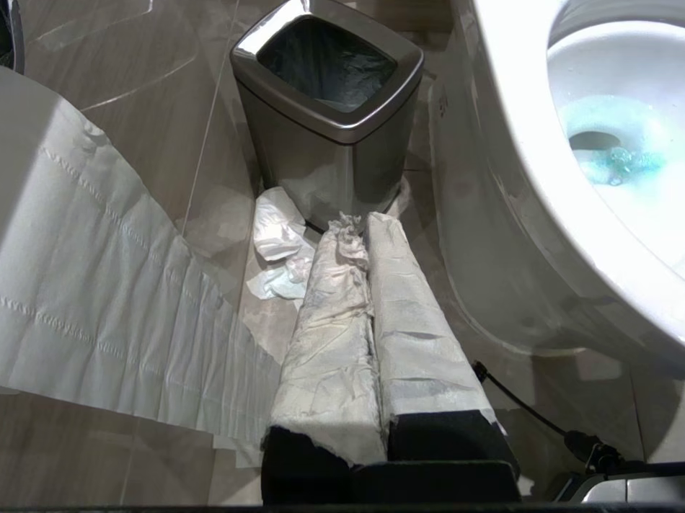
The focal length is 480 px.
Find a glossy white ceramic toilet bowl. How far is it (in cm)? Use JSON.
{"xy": [604, 90], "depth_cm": 57.1}
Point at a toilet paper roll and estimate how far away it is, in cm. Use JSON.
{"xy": [34, 288], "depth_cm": 14.9}
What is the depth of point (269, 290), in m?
0.775
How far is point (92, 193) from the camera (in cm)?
17.6
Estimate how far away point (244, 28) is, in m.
0.716
